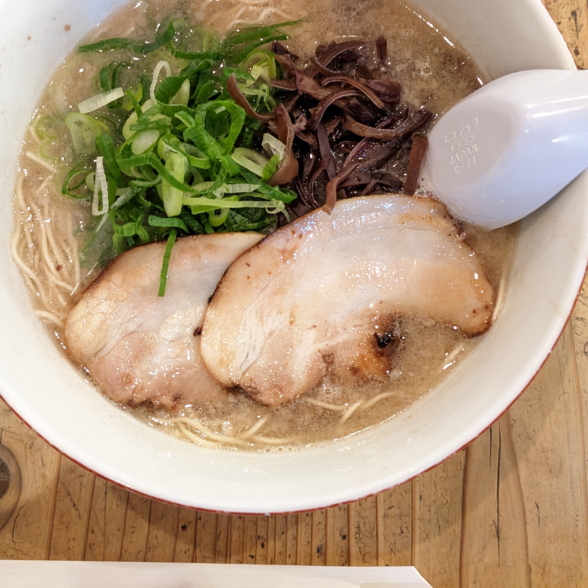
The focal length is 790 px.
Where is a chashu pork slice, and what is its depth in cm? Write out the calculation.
Position in the image: (339, 295)
Edges: (200, 352), (467, 245)
Size in pixels = √((467 - 200)² + (352 - 245)²) = 288 px
Physical size ≈ 9.8 cm
Distance = focal length × physical size / size in pixels = 790 × 9.8 / 288 = 26.9 cm
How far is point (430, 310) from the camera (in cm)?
27.1
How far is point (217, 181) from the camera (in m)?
0.257
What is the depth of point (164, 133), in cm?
25.6
